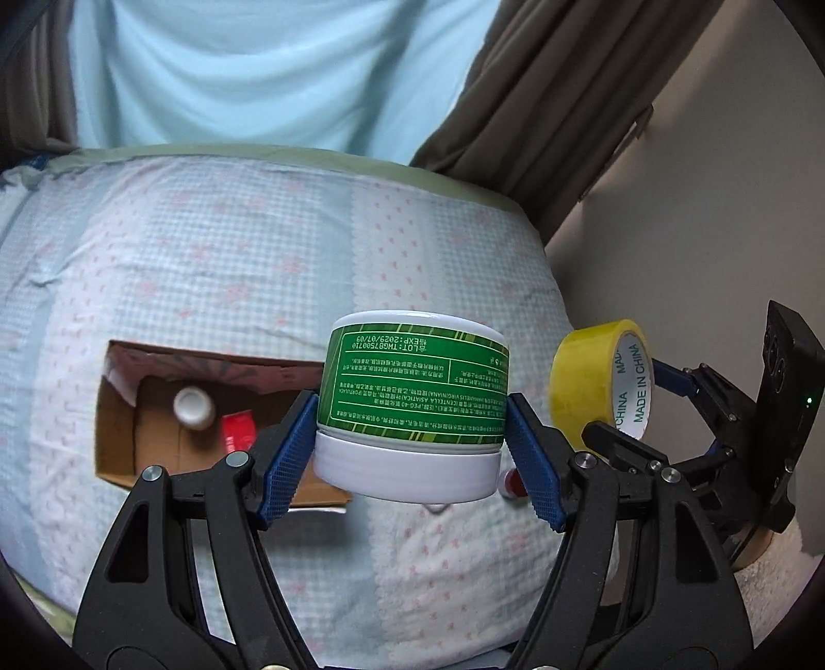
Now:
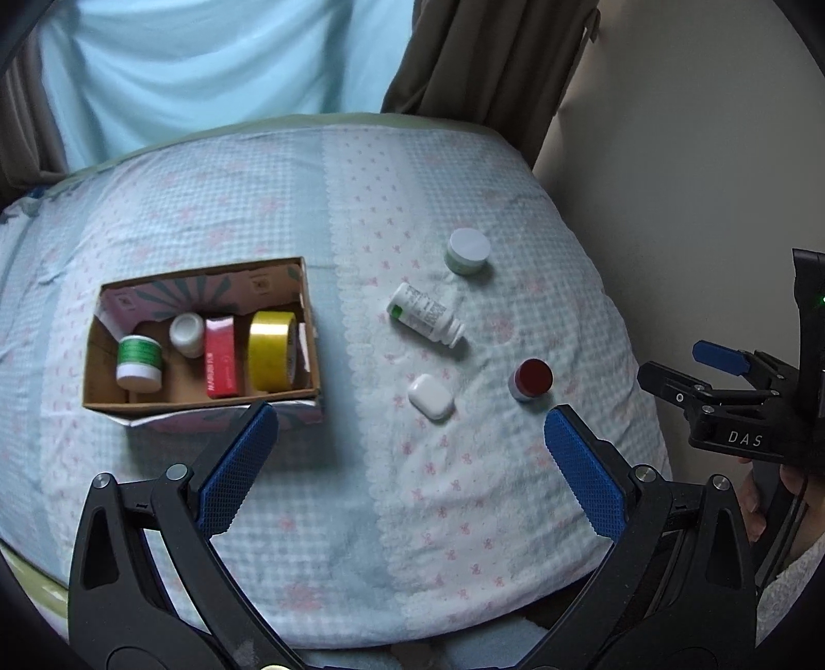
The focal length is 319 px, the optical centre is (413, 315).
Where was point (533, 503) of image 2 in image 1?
[503, 579]
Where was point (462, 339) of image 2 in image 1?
hidden
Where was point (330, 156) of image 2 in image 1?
[358, 216]
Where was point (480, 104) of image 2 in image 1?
[511, 174]
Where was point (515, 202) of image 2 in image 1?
[530, 297]
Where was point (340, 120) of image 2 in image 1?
[372, 170]
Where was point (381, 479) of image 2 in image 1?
[383, 557]
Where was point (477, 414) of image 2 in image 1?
[468, 508]
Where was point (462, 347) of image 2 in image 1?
hidden
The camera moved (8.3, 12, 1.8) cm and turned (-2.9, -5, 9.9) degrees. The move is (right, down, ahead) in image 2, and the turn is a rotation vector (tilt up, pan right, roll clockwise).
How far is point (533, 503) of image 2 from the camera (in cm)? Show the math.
Match in image 1: (503, 579)
Lens distortion: too large to triangulate
Depth ≈ 34.0 cm
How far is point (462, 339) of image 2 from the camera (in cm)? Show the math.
Match in image 1: hidden, so can't triangulate
Depth ≈ 45.2 cm
